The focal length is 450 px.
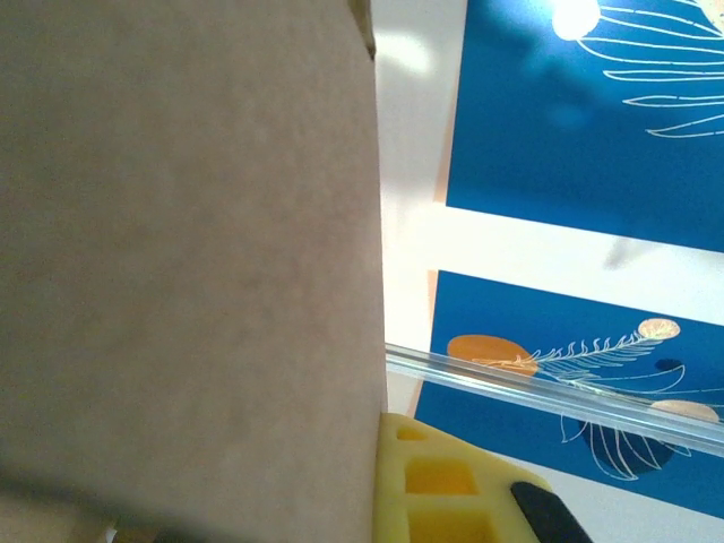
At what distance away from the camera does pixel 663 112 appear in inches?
15.46

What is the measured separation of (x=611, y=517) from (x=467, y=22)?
742 mm

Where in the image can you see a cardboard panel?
(181, 249)

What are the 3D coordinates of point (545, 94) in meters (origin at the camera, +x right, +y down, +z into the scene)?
(0.171, -0.165, 0.413)

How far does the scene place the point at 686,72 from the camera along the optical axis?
1.197 ft

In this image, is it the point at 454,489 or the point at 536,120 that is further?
the point at 536,120

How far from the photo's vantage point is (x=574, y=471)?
29.02 inches

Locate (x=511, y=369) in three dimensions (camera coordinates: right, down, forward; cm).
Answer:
(27.0, 17.8, 80.3)

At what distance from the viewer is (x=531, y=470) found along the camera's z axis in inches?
29.23

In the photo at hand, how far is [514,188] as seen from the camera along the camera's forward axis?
1.649 ft

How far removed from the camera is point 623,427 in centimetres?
76.6

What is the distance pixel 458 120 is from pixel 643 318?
1.258 ft

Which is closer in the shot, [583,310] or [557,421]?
[583,310]

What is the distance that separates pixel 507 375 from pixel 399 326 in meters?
0.218

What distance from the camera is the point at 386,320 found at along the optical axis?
2.637 feet

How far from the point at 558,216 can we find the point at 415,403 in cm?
45.8

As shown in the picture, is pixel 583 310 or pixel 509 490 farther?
pixel 583 310

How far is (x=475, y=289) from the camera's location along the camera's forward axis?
0.659 meters
